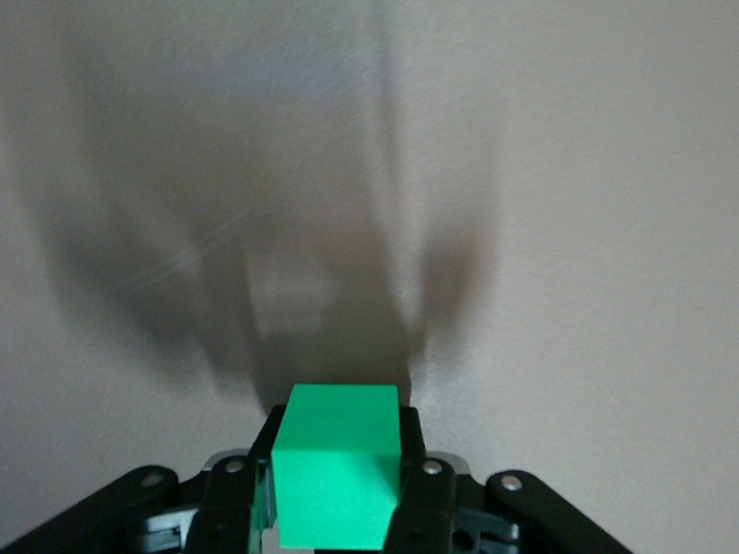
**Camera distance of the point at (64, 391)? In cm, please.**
15.6 cm.

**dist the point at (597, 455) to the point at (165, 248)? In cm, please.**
Around 17.5 cm.

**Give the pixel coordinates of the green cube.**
(337, 480)

